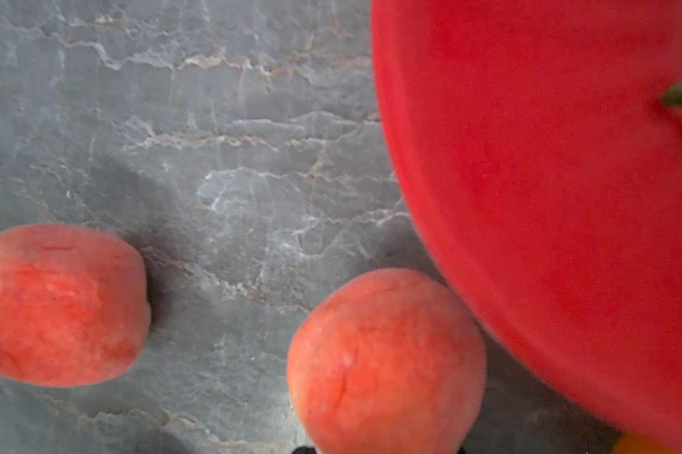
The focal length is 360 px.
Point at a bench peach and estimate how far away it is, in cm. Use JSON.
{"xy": [385, 373], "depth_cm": 5.9}
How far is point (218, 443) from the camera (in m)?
0.114
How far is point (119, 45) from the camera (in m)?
0.112
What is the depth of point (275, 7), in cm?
10.0
